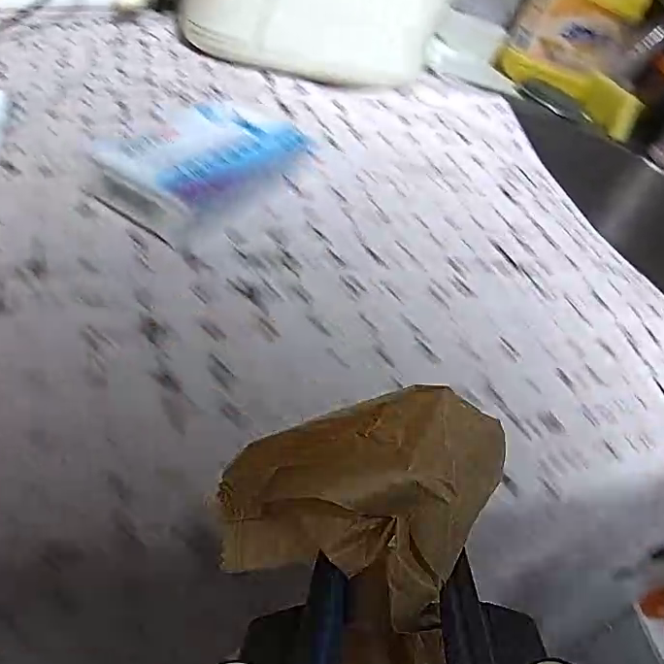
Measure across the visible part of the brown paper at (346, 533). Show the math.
Real size ≈ 4.9 cm
Edge pixels: (218, 494), (452, 566)
Size in pixels = √((452 − 218)² + (566 − 494)²) = 245 px
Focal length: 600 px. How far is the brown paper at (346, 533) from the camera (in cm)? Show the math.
Depth = focal length × real size / size in pixels = 600 × 4.9 / 245 = 12.0 cm
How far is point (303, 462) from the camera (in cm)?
11.6
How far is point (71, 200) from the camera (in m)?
0.234
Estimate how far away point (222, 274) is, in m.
0.236
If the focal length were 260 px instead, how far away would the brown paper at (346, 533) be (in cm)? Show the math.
Depth = focal length × real size / size in pixels = 260 × 4.9 / 245 = 5.2 cm
